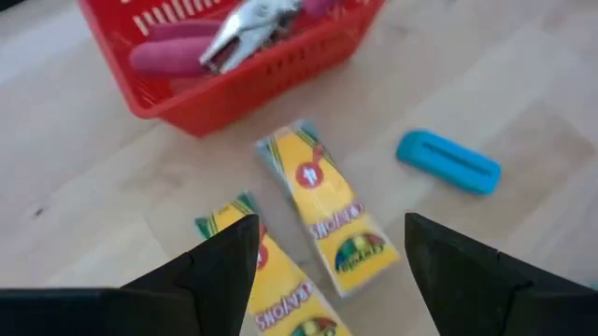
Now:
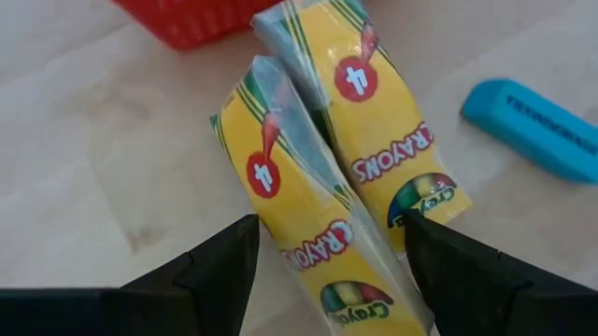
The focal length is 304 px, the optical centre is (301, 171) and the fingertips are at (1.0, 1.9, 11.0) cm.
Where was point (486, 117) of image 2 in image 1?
[411, 158]
